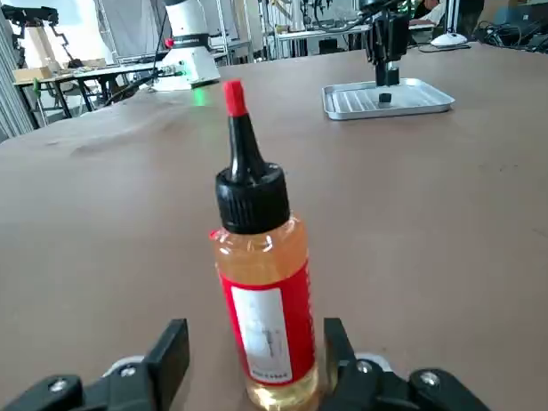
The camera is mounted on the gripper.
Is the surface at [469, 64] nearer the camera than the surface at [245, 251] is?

No.

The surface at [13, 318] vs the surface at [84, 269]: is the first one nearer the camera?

Yes.

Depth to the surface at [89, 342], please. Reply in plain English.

It's 18.9 cm away.

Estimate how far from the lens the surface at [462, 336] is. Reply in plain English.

It's 16.5 cm away.

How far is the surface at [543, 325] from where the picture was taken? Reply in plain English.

It's about 16.5 cm away.

